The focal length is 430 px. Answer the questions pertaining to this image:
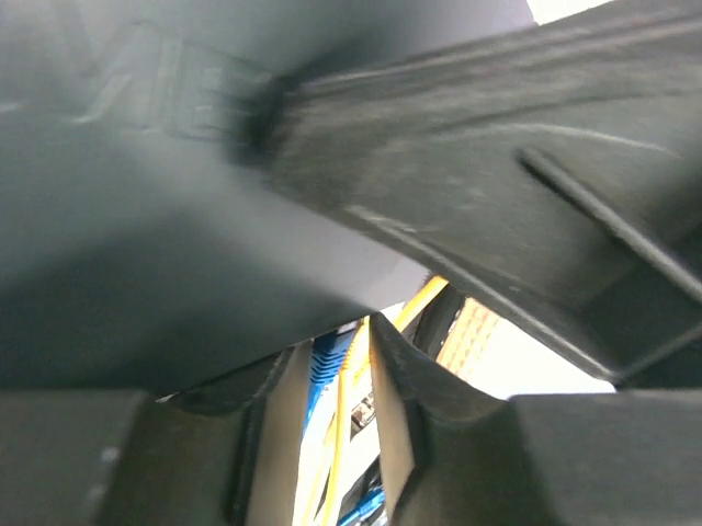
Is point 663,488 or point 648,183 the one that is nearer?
point 663,488

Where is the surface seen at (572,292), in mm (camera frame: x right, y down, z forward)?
(48, 5, 89)

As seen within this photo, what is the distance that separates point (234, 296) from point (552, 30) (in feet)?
0.214

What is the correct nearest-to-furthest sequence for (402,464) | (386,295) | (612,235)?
(402,464), (612,235), (386,295)

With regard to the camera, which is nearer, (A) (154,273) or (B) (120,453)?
(B) (120,453)

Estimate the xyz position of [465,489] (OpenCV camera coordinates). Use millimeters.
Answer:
(11, 20, 37)

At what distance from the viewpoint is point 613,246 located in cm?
8.1

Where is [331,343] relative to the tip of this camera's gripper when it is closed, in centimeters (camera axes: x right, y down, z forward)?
(-0.2, 0.8, -0.5)

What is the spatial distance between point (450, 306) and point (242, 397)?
0.170 m

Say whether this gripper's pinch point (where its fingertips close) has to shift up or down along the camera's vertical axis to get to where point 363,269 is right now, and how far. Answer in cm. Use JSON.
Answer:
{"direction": "up", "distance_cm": 1.7}

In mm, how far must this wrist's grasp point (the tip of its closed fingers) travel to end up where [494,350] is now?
154

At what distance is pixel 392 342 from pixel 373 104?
67 millimetres

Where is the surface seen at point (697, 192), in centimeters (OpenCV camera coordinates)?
(6.1, -1.3, 7.3)

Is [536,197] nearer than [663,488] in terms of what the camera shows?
No

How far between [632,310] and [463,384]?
1.50 inches

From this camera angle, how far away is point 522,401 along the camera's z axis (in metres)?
0.033

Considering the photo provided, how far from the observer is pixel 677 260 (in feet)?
0.250

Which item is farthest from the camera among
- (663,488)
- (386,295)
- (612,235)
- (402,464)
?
(386,295)

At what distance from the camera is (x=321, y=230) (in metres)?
0.091

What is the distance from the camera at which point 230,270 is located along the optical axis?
0.239 feet

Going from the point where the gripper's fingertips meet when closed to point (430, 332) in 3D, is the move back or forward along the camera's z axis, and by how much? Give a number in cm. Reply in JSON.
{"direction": "forward", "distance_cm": 8.9}

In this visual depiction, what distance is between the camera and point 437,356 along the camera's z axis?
0.245 metres

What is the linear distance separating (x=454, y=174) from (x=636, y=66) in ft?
0.085

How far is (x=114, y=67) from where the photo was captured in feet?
0.141

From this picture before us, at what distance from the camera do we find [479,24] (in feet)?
0.324

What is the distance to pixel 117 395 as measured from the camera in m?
0.034
